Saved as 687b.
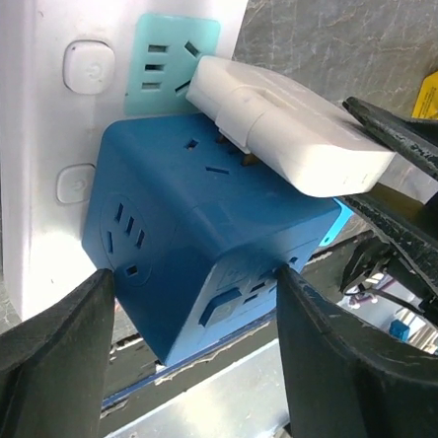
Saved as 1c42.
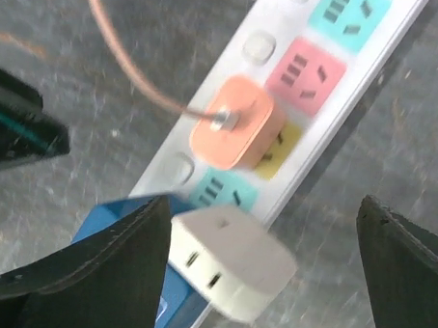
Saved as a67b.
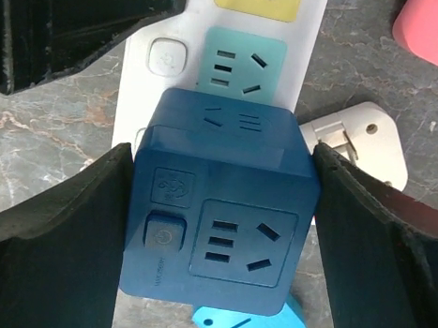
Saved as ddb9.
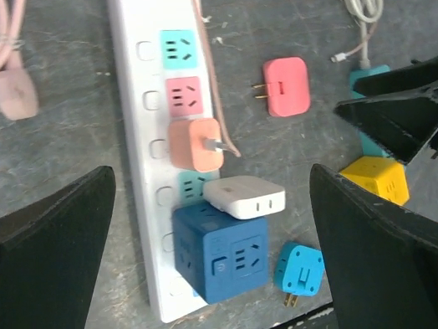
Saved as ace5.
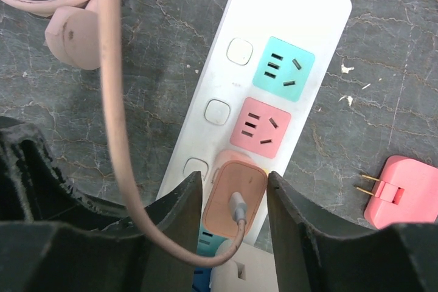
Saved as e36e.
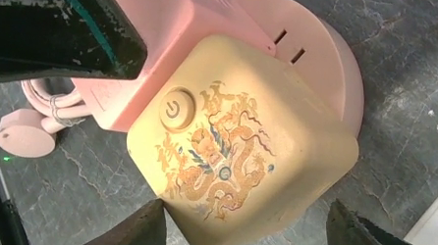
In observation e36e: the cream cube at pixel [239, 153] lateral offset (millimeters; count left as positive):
2
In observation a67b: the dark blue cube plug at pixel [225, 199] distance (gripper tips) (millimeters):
27
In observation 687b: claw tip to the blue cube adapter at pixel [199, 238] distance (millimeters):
41
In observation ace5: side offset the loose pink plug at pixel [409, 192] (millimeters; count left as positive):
-143
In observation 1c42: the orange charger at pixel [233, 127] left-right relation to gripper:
left
